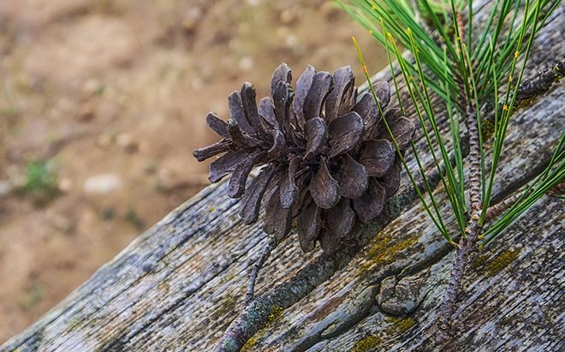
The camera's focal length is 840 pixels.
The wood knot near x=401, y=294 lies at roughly 29.6 cm from the camera.
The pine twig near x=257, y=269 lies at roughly 29.4 cm from the camera.
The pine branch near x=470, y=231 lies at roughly 27.6 cm from the camera.
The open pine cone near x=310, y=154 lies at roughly 27.7 cm from the camera.
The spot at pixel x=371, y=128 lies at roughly 28.5 cm from the camera.
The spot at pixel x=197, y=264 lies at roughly 32.4 cm from the camera.
